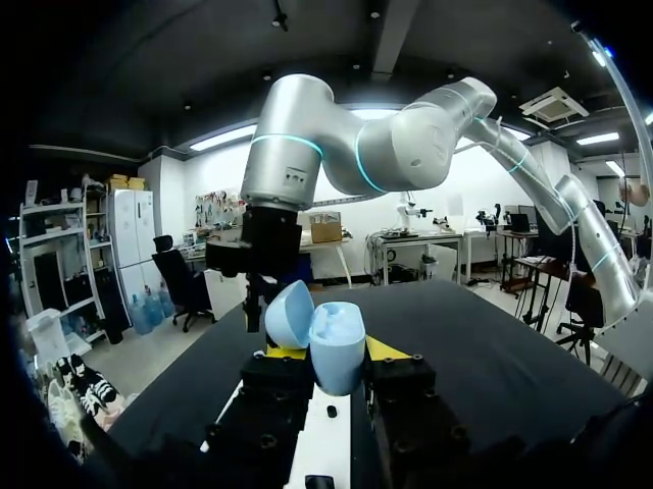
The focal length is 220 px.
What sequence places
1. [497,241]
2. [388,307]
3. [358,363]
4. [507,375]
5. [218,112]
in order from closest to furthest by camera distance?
[358,363] → [507,375] → [388,307] → [218,112] → [497,241]

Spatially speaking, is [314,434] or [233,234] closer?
[314,434]

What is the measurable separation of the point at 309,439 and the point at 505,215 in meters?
3.67

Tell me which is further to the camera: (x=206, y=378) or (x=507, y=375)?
(x=206, y=378)

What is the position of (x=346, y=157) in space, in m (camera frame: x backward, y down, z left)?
(-0.254, -0.126, -0.006)

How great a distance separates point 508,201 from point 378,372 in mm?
4142

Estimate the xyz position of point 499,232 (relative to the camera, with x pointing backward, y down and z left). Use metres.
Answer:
(-2.187, -0.305, -2.003)

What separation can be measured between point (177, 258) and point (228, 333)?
6.222ft

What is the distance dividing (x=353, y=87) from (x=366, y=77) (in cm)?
26.7

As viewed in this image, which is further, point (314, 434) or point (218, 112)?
point (218, 112)

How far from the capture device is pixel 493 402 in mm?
166

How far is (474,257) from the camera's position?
307.4cm

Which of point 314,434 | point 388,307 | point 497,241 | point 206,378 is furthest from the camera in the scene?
point 497,241

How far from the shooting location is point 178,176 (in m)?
2.86

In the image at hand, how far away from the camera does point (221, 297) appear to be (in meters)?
2.02

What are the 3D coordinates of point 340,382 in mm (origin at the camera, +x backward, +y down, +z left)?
(-91, 60, 1)

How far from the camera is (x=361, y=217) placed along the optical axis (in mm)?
3034

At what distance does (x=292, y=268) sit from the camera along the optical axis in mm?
262

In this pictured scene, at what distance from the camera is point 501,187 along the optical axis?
282.7cm

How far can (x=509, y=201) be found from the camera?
2840 mm

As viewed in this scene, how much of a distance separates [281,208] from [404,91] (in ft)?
10.78

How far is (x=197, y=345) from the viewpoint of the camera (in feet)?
1.16

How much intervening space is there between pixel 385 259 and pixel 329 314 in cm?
223.4
